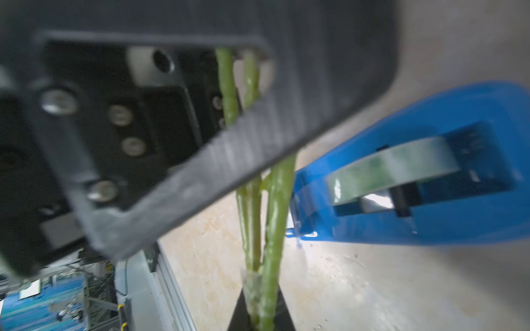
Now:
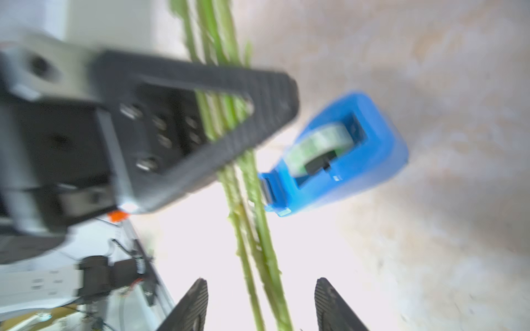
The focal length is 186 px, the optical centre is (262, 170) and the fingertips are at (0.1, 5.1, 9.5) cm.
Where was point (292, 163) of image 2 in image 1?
[332, 188]
